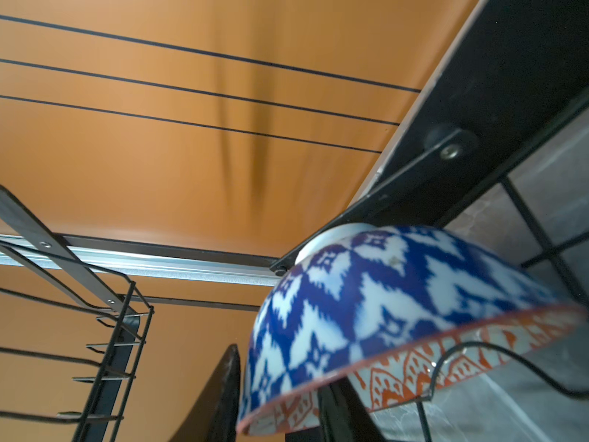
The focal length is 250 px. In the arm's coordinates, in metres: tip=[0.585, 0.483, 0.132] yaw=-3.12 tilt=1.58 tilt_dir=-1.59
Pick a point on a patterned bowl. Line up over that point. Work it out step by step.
Patterned bowl: at (397, 293)
Spot straight below the gripper: (532, 379)
Error right in the picture ≈ 0.049 m (measured parallel to the ground, though from here the point appears left of the landing spot)
Error up in the picture ≈ -0.020 m (measured parallel to the ground, though from here the point appears above the landing spot)
Picture right, in the arm's axes = (cos(yaw), sin(yaw)) = (cos(-3.12), sin(-3.12)) = (-1.000, -0.022)
Picture up, in the arm's axes = (-sin(yaw), cos(yaw)) = (0.022, -1.000)
Move = error right × picture right + error up × picture up = 0.049 × (-1.000, -0.022) + (-0.020) × (0.022, -1.000) = (-0.049, 0.019) m
New position = tip + move = (0.585, 0.483) + (-0.049, 0.019) = (0.536, 0.502) m
Distance to move = √((-0.049)² + 0.019²) = 0.053 m
Lined up before the move (within 0.02 m)? 0.053 ≥ 0.02, so no
